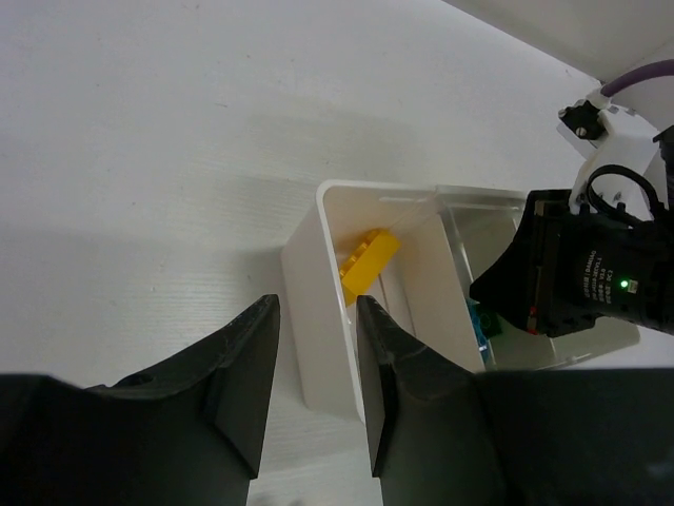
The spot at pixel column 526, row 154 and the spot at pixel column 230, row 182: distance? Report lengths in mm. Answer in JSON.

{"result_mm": 403}

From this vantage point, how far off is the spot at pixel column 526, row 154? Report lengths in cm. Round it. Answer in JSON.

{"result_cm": 53}

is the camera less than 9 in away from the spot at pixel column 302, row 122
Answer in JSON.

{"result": false}

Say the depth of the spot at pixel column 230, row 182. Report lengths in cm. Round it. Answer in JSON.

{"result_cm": 31}

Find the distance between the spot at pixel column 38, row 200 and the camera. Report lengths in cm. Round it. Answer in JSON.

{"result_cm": 25}

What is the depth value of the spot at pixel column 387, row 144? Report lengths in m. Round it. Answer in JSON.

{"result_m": 0.41}

